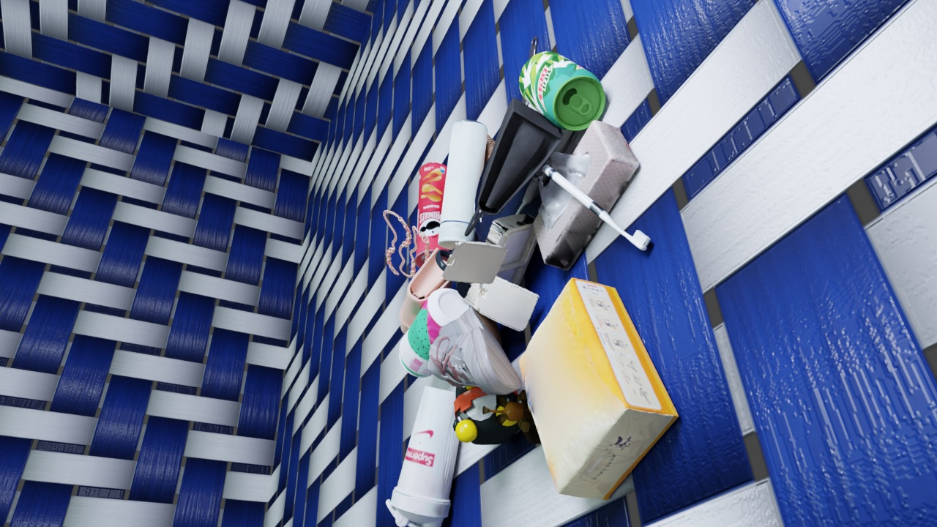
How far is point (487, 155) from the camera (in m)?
1.237
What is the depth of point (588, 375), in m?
0.700
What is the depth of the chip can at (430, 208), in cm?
137.7
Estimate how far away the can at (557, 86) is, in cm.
94.9
